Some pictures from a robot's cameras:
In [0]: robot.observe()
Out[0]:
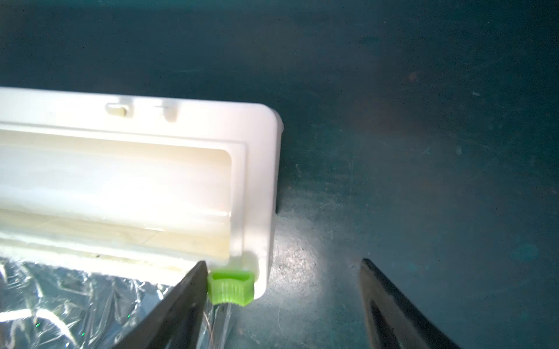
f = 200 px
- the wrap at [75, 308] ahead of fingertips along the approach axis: 54 mm
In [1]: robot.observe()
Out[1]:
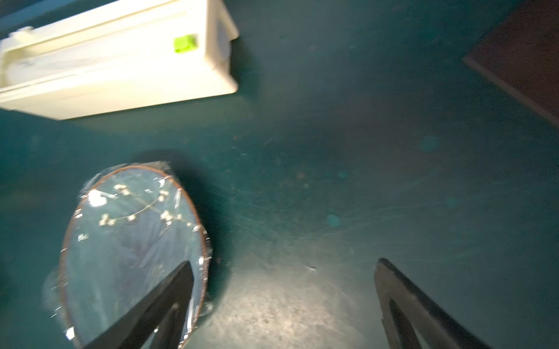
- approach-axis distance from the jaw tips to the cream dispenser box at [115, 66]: 184 mm
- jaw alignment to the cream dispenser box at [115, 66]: Left by 188 mm, up by 87 mm
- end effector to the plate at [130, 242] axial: 127 mm
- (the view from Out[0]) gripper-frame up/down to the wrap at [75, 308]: Down by 118 mm
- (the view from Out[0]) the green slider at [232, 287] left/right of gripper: Left
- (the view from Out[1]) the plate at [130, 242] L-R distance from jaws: Left by 198 mm
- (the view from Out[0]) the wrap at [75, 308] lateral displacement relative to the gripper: Left by 206 mm
